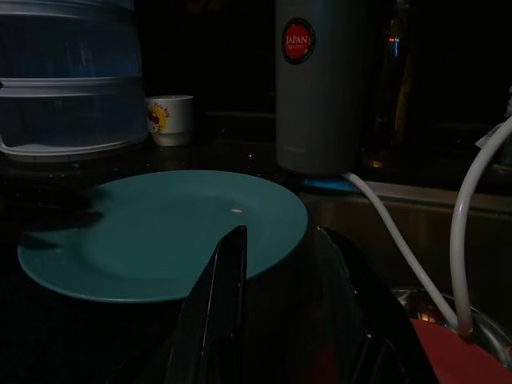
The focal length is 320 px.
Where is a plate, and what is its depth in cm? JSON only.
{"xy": [161, 233], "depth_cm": 25.6}
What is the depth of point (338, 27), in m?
0.36
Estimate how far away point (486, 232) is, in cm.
37.7
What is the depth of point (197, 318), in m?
0.07
